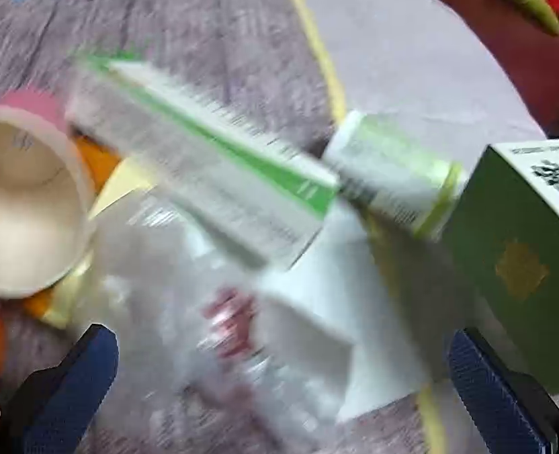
depth of the spot at pixel (430, 74) = 368 mm
the spot at pixel (483, 180) depth = 159 mm
larger camera distance the spot at pixel (349, 54) or the spot at pixel (349, 180) = the spot at pixel (349, 54)
farthest of the spot at pixel (60, 223) and the spot at pixel (258, 8) = the spot at pixel (258, 8)
depth reading for the spot at pixel (140, 320) = 142 mm
d(the spot at pixel (258, 8), the spot at pixel (430, 74)) = 181 mm
Euclidean distance the spot at pixel (483, 180) to the spot at pixel (349, 180) = 98 mm
